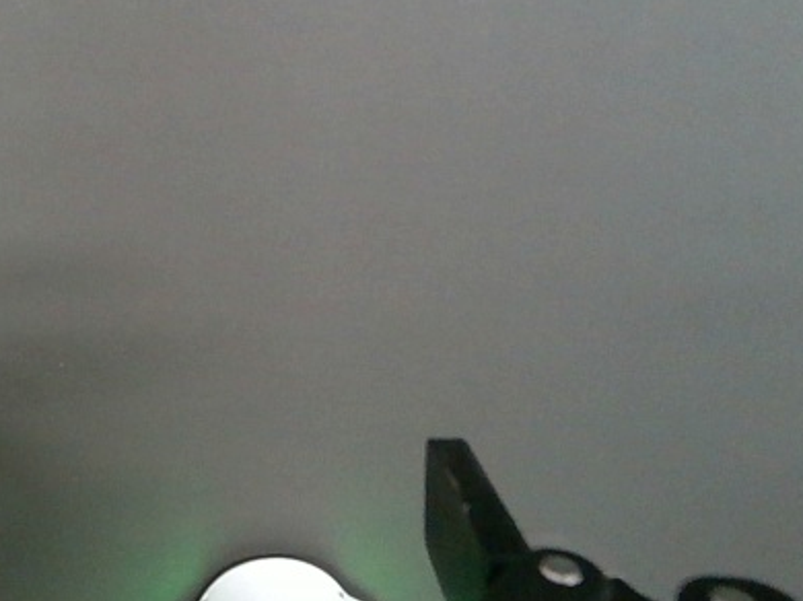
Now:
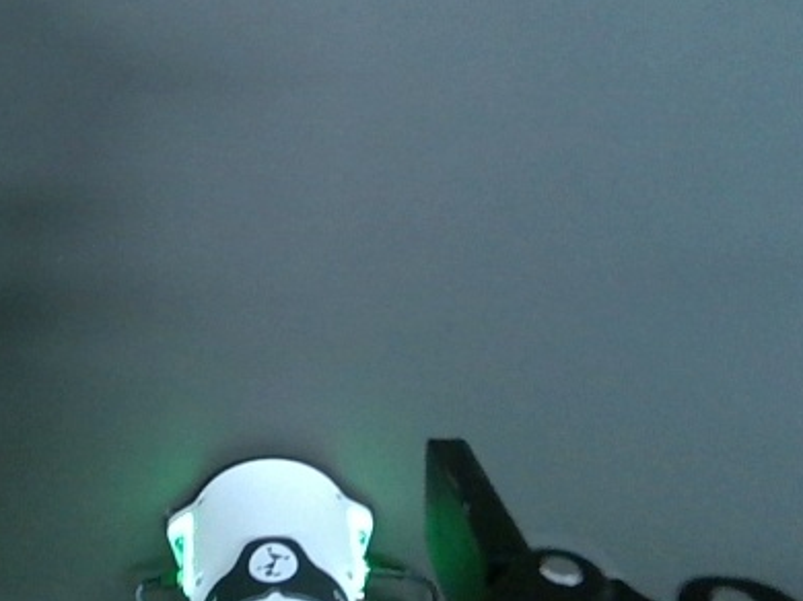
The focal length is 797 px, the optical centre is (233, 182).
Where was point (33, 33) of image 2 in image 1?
[35, 151]
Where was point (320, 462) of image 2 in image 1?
[322, 559]
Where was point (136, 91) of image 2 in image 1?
[134, 202]
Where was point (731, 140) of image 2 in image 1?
[704, 231]
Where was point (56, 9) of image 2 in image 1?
[57, 127]
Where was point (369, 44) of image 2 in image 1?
[353, 151]
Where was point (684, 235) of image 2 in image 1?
[667, 323]
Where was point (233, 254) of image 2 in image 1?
[230, 354]
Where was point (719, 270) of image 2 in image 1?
[704, 356]
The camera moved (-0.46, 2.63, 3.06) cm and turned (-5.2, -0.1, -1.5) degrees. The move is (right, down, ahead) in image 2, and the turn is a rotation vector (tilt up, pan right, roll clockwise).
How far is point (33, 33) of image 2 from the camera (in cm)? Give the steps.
In image 1: (35, 151)
Lens distortion: small
With the camera's turn undone = (35, 151) rotated by (5.2, 0.1, 1.5) degrees = (37, 73)
Parallax in y = 73 - 33 = 40 px
Pixels from centre = 73 - 182 = -109 px
Depth = (focal length * move down - pixels from centre * move ahead) / parallax = (797 * 2.63 - (-109) * 3.06) / 40 = (2096.11 - (-333.54)) / 40 = 2429.65 / 40 = 60.7 cm
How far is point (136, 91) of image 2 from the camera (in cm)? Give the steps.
In image 1: (134, 202)
Lens distortion: small
With the camera's turn undone = (134, 202) rotated by (5.2, 0.1, 1.5) degrees = (136, 127)
Parallax in y = 127 - 91 = 36 px
Pixels from centre = 127 - 182 = -55 px
Depth = (focal length * move down - pixels from centre * move ahead) / parallax = (797 * 2.63 - (-55) * 3.06) / 36 = (2096.11 - (-168.3)) / 36 = 2264.41 / 36 = 62.9 cm
